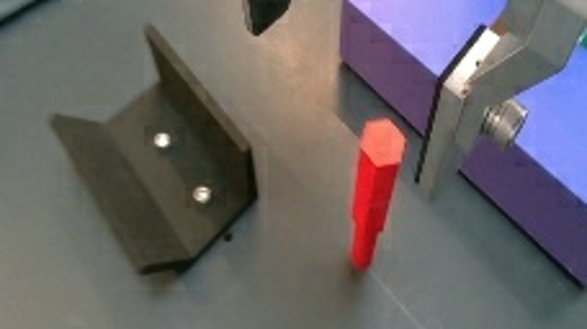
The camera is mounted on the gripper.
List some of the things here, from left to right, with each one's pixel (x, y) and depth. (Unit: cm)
black metal bracket: [171, 170], 29.4 cm
red hexagonal peg: [382, 145], 19.3 cm

